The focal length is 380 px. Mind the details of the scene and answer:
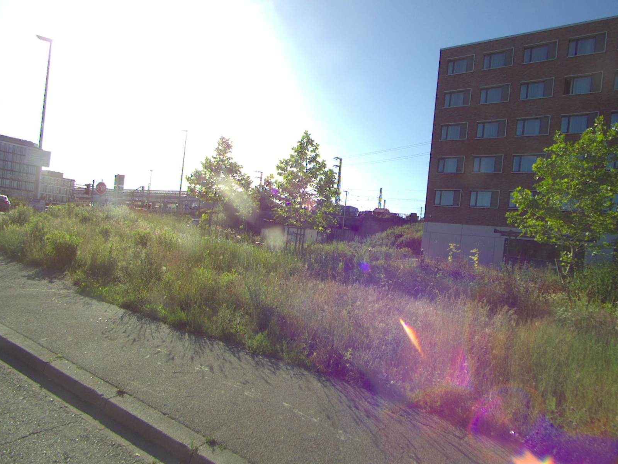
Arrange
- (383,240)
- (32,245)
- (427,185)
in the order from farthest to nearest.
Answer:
(383,240)
(427,185)
(32,245)

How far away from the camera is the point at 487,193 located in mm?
33863

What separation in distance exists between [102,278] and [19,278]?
140 cm

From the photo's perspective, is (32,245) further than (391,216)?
No

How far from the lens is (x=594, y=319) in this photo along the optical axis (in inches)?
284

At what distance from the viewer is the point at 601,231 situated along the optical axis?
11488 mm

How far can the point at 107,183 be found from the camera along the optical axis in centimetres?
2881

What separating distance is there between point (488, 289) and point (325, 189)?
9.07 m

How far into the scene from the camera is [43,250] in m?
8.97

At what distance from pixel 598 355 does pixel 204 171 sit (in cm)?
2343

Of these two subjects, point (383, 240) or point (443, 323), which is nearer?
point (443, 323)

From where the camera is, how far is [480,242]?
33.5 metres

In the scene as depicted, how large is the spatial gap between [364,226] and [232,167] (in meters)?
36.3

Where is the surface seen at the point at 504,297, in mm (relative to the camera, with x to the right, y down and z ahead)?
(3858, 1252, 7385)

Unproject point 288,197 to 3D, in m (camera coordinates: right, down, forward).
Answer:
(-0.81, -1.36, 15.50)

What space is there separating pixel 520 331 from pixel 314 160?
12600 mm

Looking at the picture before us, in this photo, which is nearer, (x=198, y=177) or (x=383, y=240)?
(x=198, y=177)

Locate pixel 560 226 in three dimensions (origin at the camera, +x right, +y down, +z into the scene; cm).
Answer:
(756, -16, 1126)

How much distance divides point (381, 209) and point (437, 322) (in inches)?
2269

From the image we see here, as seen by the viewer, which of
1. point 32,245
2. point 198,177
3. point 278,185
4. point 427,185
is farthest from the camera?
point 427,185

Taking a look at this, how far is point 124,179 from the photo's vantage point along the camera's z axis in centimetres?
4401

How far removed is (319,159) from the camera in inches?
671

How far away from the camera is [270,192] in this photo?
53.5ft
